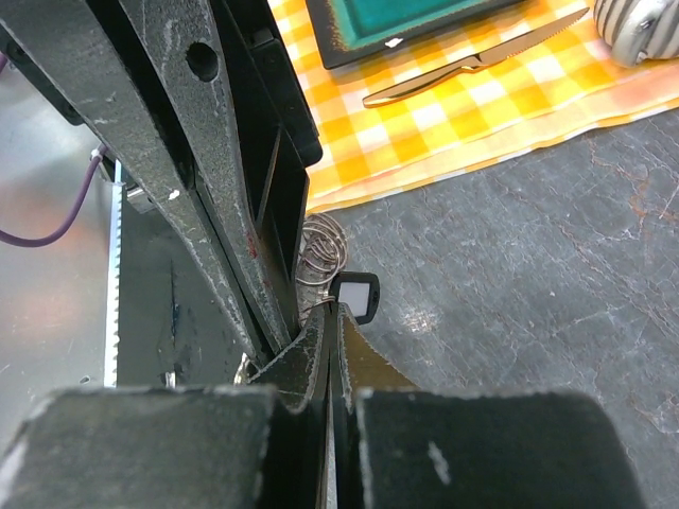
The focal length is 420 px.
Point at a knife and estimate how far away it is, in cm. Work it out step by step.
Pixel: (493, 55)
Edge pixels: (365, 106), (577, 21)
Size in pixels = √((577 − 365)² + (106 − 21)²) = 228 px
Actual size ≈ 20.1 cm
Distance from the camera = focal length × actual size / size in pixels = 420 × 20.1 / 228 = 37.0 cm
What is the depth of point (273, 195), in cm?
14.8
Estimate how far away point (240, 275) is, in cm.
11.1
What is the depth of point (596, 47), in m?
0.347
